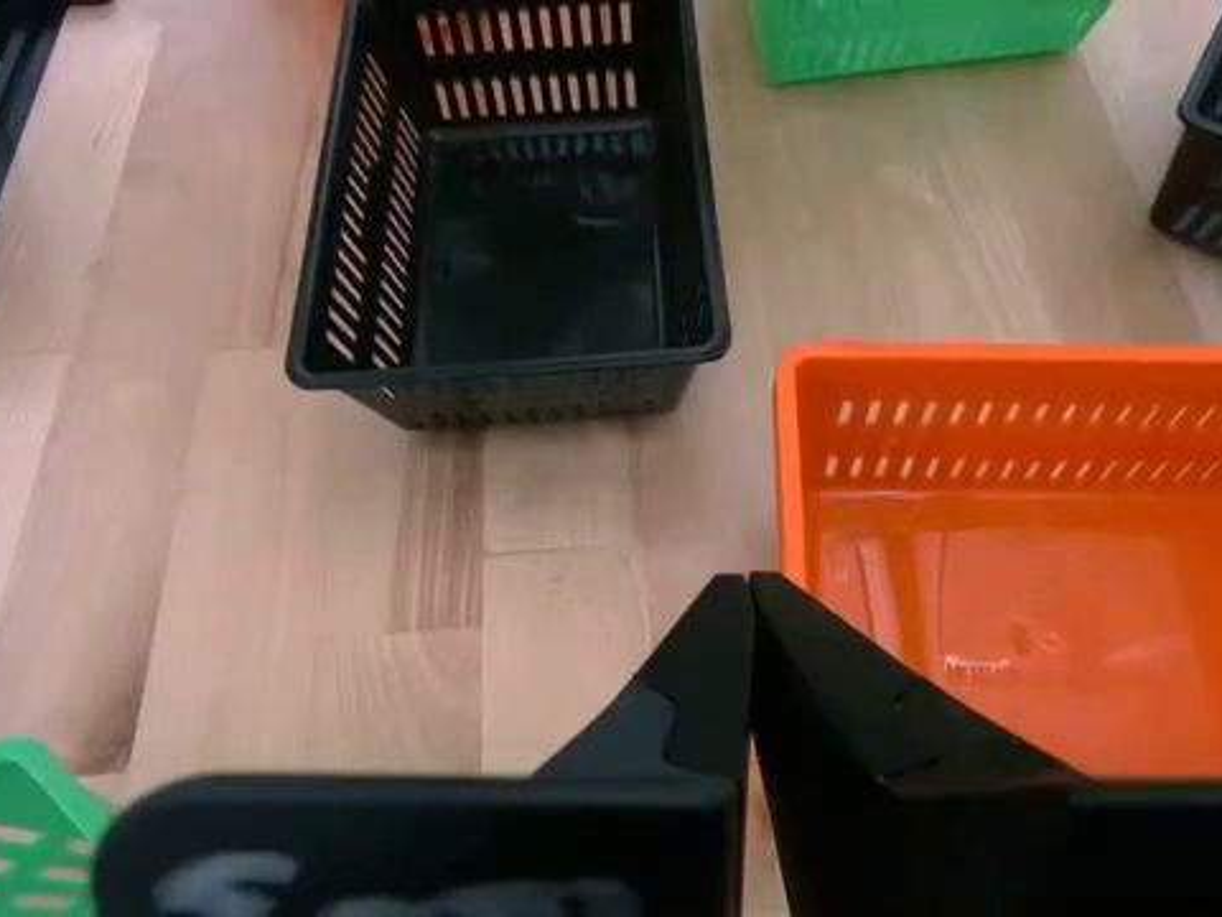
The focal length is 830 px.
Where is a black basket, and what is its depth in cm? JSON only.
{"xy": [510, 296], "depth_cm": 27.3}
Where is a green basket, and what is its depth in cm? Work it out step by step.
Position in the image: (826, 39)
Edge pixels: (759, 42), (1078, 42)
Span in pixels = 1078 - 759 = 319 px
Physical span ≈ 12.4 cm
Depth = focal length * physical span / span in pixels = 830 * 12.4 / 319 = 32.3 cm
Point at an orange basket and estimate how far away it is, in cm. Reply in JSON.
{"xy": [1144, 536], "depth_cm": 23.1}
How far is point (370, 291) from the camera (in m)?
0.242
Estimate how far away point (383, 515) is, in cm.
24.3
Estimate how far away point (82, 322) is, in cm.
27.7
